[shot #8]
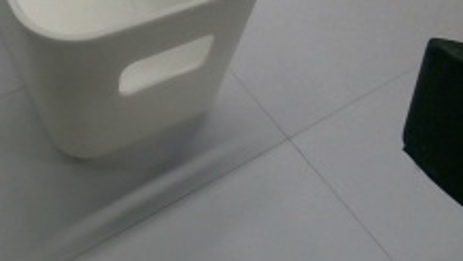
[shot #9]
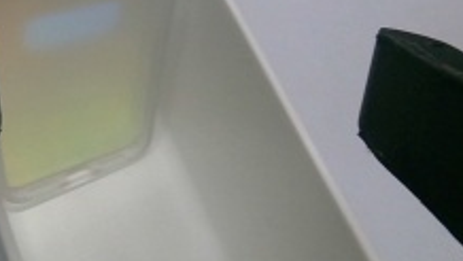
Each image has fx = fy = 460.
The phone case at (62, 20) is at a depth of 15.6 centimetres.
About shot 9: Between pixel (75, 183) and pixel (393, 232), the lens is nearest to pixel (75, 183).
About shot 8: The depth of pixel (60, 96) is 16.2 centimetres.
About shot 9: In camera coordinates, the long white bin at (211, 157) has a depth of 20.8 centimetres.
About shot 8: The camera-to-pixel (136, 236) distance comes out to 20.0 centimetres.
